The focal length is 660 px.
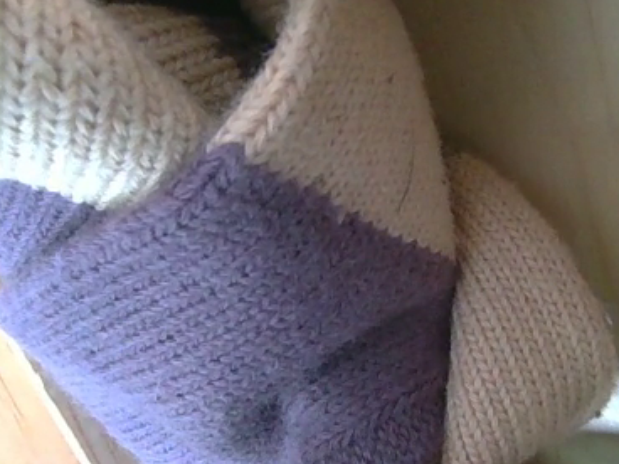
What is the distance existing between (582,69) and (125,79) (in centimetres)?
4.9

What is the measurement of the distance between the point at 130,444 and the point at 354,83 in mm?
48

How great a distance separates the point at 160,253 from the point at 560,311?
0.141 ft

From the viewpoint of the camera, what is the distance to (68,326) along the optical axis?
67 millimetres

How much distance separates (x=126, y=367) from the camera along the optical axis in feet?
0.22

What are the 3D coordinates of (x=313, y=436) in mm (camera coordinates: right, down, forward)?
(1, 22, 70)

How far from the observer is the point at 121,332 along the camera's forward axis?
6.6 centimetres

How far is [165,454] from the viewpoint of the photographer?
0.250ft

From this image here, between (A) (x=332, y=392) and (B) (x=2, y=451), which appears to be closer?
(A) (x=332, y=392)

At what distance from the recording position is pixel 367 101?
0.219 feet

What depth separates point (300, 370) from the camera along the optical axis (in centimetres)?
6.9

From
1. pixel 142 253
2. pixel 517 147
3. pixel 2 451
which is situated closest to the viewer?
pixel 142 253

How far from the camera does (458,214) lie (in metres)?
0.08

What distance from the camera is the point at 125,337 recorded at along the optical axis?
0.07 metres

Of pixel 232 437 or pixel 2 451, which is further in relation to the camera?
pixel 2 451

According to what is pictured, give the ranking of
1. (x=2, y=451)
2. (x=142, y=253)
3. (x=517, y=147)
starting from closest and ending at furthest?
(x=142, y=253) → (x=517, y=147) → (x=2, y=451)

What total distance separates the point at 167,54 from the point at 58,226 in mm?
20

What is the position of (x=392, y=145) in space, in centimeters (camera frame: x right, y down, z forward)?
(0.9, -0.9, 6.9)

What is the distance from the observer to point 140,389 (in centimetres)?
6.8

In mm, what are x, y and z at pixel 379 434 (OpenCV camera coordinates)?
(7, 22, 70)

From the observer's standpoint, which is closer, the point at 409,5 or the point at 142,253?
the point at 142,253

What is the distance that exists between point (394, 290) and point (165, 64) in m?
0.03
